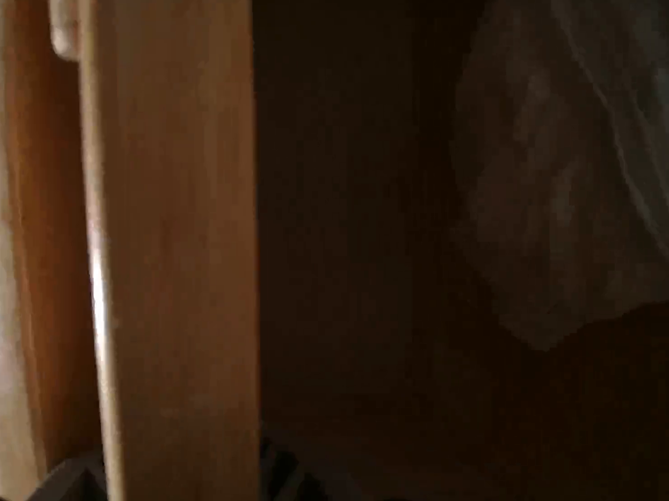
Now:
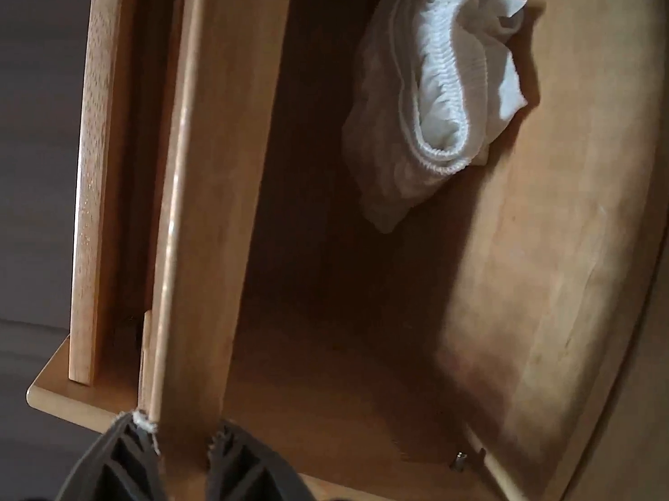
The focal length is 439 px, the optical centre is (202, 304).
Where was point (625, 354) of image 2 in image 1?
out of view
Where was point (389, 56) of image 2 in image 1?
[569, 69]
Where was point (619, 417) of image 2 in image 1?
out of view
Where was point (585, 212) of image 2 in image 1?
out of view
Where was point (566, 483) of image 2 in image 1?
out of view
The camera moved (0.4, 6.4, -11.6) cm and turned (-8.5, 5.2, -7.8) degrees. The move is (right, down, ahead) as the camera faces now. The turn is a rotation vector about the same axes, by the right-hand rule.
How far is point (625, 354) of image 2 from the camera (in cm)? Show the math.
In image 1: out of view, so can't triangulate
Depth by eye ≈ 13.4 cm
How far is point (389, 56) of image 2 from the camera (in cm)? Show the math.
In image 1: (569, 69)
Lens distortion: too large to triangulate
Depth by eye ≈ 21.9 cm
